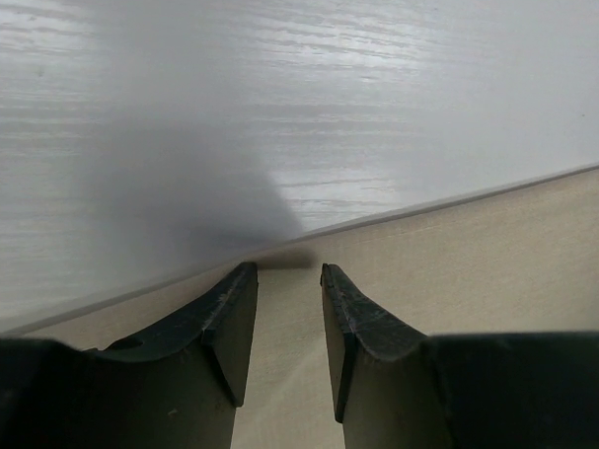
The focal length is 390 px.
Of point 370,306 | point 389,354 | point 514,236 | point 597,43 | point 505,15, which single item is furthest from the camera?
point 514,236

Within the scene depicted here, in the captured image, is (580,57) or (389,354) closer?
(389,354)

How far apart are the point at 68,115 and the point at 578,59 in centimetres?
19.9

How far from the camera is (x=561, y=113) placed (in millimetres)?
175

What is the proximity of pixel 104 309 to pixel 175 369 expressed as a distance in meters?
0.092

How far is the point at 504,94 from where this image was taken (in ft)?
0.522

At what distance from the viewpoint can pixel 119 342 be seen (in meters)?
0.076

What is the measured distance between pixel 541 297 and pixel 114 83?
0.833 ft

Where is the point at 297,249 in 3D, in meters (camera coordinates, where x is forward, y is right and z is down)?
(0.158, -0.001, 0.010)

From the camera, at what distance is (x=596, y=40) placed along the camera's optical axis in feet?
0.534

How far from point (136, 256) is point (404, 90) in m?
0.114

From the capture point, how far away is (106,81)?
11.0 cm

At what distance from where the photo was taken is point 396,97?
0.469 feet

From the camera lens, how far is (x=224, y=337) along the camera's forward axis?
99 millimetres

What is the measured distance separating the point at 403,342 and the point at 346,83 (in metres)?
0.095

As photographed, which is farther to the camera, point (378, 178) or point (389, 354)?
point (378, 178)

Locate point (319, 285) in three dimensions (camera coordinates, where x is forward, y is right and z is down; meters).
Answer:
(0.170, 0.009, 0.027)

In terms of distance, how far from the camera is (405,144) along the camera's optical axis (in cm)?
15.4

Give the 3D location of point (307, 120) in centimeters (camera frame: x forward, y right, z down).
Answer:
(13.6, 0.3, -3.6)

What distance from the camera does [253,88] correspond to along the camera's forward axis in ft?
0.408

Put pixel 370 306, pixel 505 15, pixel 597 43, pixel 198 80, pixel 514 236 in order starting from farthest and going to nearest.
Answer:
pixel 514 236 > pixel 597 43 > pixel 505 15 > pixel 198 80 > pixel 370 306

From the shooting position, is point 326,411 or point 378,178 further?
point 326,411

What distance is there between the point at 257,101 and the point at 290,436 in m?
0.180
